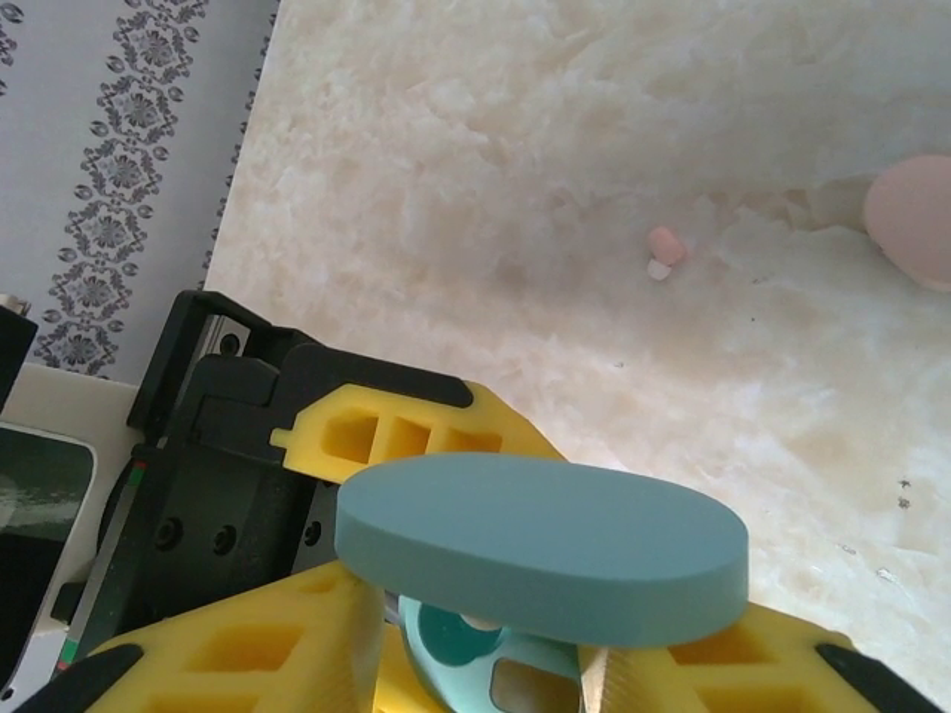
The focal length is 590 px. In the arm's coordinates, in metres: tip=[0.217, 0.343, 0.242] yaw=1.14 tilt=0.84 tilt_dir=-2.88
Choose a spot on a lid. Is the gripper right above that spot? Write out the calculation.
Lid: at (543, 542)
Where the gripper would land: (756, 497)
Offset right in the image ≈ 0.021 m (as if seen from straight overhead; perspective puts the point's pixel left of the landing spot)
Offset up in the image ≈ 0.011 m (as if seen from straight overhead; perspective puts the point's pixel below the landing spot)
Image right, in the arm's axes = (cos(yaw), sin(yaw)) = (cos(1.14), sin(1.14)) = (0.418, 0.909)
Image up, in the arm's axes = (-sin(yaw), cos(yaw)) = (-0.909, 0.418)
Move = offset right * image right + offset up * image up = 0.021 * (0.418, 0.909) + 0.011 * (-0.909, 0.418) = (-0.001, 0.024) m
Target = tip + move = (0.217, 0.343) + (-0.001, 0.024) = (0.216, 0.367) m
Distance to move = sqrt((-0.001)^2 + 0.024^2) = 0.024 m
Lined up (within 0.02 m)? 0.024 >= 0.02, so no
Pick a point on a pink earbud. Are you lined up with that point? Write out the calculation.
Pink earbud: at (664, 248)
Where the gripper would land: (756, 497)
Offset right in the image ≈ -0.033 m
Offset up in the image ≈ 0.129 m
Image right, in the arm's axes = (cos(yaw), sin(yaw)) = (cos(1.14), sin(1.14)) = (0.418, 0.909)
Image up, in the arm's axes = (-sin(yaw), cos(yaw)) = (-0.909, 0.418)
Move = offset right * image right + offset up * image up = -0.033 * (0.418, 0.909) + 0.129 * (-0.909, 0.418) = (-0.131, 0.024) m
Target = tip + move = (0.217, 0.343) + (-0.131, 0.024) = (0.086, 0.367) m
Distance to move = sqrt((-0.131)^2 + 0.024^2) = 0.133 m
Lined up (within 0.02 m)? 0.133 >= 0.02, so no
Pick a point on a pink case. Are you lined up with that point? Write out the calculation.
Pink case: at (914, 216)
Where the gripper would land: (756, 497)
Offset right in the image ≈ 0.073 m
Offset up in the image ≈ 0.117 m
Image right, in the arm's axes = (cos(yaw), sin(yaw)) = (cos(1.14), sin(1.14)) = (0.418, 0.909)
Image up, in the arm's axes = (-sin(yaw), cos(yaw)) = (-0.909, 0.418)
Move = offset right * image right + offset up * image up = 0.073 * (0.418, 0.909) + 0.117 * (-0.909, 0.418) = (-0.076, 0.115) m
Target = tip + move = (0.217, 0.343) + (-0.076, 0.115) = (0.141, 0.458) m
Distance to move = sqrt((-0.076)^2 + 0.115^2) = 0.138 m
Lined up (within 0.02 m)? 0.138 >= 0.02, so no
